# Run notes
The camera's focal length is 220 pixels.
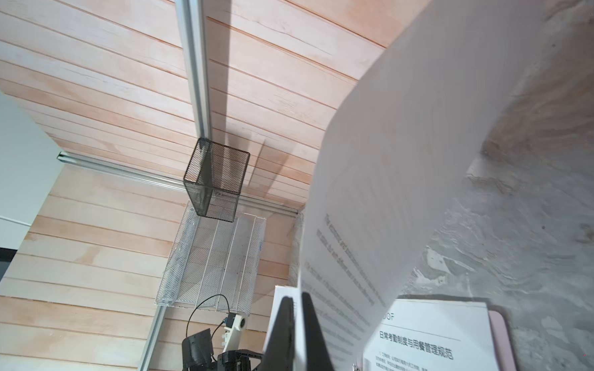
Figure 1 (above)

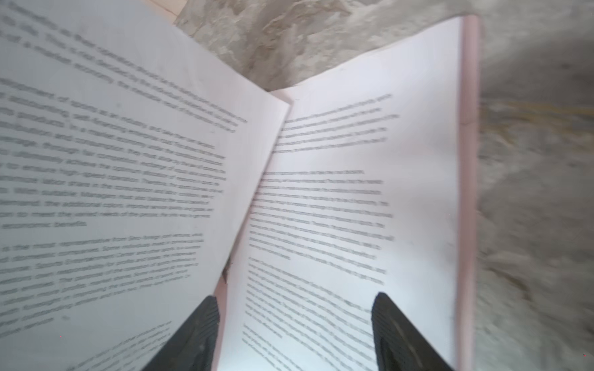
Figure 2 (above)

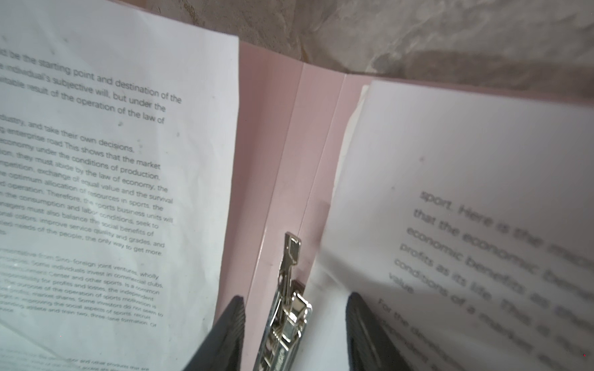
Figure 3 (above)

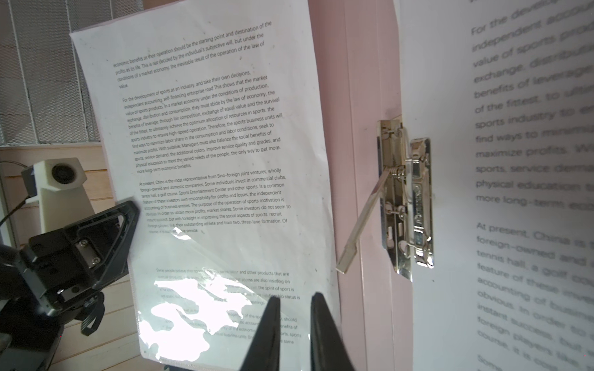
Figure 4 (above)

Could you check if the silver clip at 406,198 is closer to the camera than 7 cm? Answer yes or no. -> No.
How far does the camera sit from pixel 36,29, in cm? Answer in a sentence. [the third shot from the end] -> Pixel 36,29 lies at roughly 9.7 cm from the camera.
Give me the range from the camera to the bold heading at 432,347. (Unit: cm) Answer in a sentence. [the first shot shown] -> The image puts the bold heading at 432,347 at a depth of 26.2 cm.
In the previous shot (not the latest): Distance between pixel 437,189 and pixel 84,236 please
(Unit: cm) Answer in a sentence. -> The straight-line distance between pixel 437,189 and pixel 84,236 is 17.2 cm.
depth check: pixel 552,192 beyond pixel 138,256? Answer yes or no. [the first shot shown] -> No.
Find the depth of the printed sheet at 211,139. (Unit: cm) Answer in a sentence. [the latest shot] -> The printed sheet at 211,139 sits 18.8 cm from the camera.
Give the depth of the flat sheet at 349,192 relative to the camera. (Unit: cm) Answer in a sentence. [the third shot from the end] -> The camera is separated from the flat sheet at 349,192 by 16.0 cm.
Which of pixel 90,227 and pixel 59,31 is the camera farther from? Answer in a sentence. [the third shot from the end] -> Of the two, pixel 90,227 and pixel 59,31, the farther is pixel 90,227.
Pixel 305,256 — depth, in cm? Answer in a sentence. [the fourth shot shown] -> Along the camera's viewing axis, pixel 305,256 is 19.0 cm out.
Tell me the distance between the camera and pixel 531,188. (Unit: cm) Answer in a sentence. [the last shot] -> Pixel 531,188 sits 9.4 cm from the camera.
